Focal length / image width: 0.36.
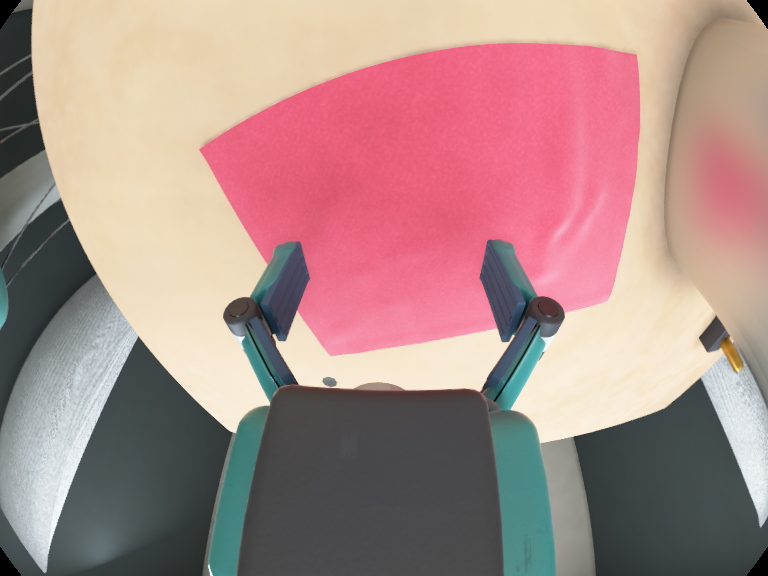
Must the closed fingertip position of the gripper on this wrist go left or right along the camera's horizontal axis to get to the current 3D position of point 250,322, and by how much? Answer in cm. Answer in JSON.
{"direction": "left", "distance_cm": 5.3}

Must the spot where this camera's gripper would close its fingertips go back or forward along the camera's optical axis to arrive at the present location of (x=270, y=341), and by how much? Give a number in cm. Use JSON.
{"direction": "back", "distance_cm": 4.9}

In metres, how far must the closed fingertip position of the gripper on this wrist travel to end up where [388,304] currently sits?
0.070

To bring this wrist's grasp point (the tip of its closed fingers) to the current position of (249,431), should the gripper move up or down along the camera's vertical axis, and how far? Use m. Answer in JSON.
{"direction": "down", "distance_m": 0.044}

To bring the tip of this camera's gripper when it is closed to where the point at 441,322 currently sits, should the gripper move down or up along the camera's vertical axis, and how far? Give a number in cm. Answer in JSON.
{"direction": "down", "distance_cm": 4.0}

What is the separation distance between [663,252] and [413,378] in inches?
10.71

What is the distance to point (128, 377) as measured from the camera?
0.964 m

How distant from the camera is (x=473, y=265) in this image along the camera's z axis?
0.175 metres

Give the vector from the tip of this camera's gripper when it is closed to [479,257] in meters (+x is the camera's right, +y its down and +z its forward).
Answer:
(0.056, -0.006, 0.035)

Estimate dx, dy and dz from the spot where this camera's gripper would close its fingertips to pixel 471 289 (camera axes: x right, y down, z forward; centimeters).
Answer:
(5.6, 1.4, 5.3)

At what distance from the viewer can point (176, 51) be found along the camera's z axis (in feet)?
0.269

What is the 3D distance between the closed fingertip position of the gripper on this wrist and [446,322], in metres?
0.097

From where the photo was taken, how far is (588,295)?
188 millimetres

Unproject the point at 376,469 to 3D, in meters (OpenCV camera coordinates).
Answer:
(-0.001, 0.021, 0.028)

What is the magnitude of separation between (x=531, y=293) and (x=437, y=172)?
7.9 centimetres

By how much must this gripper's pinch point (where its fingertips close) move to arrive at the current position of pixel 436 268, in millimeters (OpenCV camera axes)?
(29, 0, 42)

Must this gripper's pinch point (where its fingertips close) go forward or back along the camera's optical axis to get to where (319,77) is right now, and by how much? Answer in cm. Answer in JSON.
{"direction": "back", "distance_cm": 3.1}

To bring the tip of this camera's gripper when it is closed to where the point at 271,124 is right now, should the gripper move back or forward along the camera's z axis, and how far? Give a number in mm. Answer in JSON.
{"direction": "back", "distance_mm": 17}

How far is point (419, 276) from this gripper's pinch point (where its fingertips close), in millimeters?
51

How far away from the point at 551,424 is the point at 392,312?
16.30 inches
